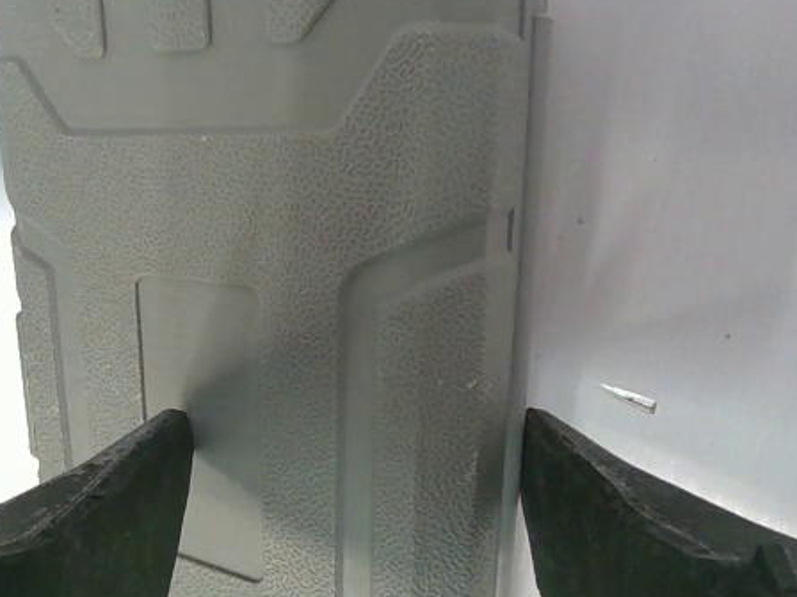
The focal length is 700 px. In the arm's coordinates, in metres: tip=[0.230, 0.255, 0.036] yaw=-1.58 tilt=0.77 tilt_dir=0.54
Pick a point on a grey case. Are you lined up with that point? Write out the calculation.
Grey case: at (264, 119)
Going straight down, the gripper lands at: (354, 424)
Offset right in the picture ≈ -0.012 m
Offset up in the picture ≈ 0.062 m
Picture right, in the arm's axes = (cos(yaw), sin(yaw)) = (cos(-1.58), sin(-1.58)) = (-0.009, -1.000)
Picture up, in the arm's axes = (-sin(yaw), cos(yaw)) = (1.000, -0.009)
Move = offset right * picture right + offset up * picture up = -0.012 * (-0.009, -1.000) + 0.062 * (1.000, -0.009) = (0.062, 0.011) m
New position = tip + move = (0.230, 0.255) + (0.062, 0.011) = (0.292, 0.266) m
Length of the move = sqrt(0.062^2 + 0.011^2) = 0.063 m
Lined up (within 0.02 m)? 0.063 >= 0.02, so no
